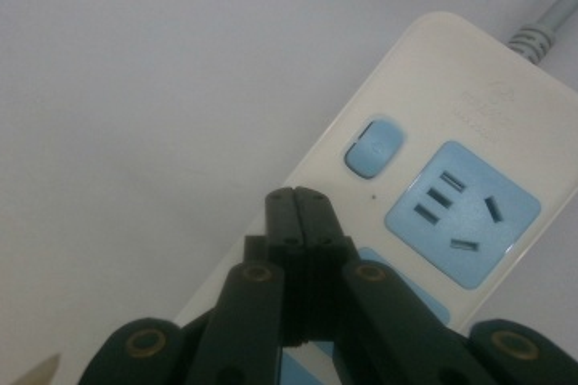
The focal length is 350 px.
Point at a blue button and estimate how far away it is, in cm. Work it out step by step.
Position in the image: (374, 148)
Edges: (355, 173), (393, 123)
Apparent size = sqrt((393 - 355)^2 + (173 - 123)^2) = 63 px
Physical size ≈ 2.0 cm
Depth = focal length * physical size / apparent size = 350 * 2.0 / 63 = 11.1 cm
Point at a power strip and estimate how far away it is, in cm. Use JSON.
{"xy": [477, 121], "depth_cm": 10.8}
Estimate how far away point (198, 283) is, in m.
0.147
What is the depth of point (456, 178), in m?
0.108
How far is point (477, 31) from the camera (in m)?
0.111
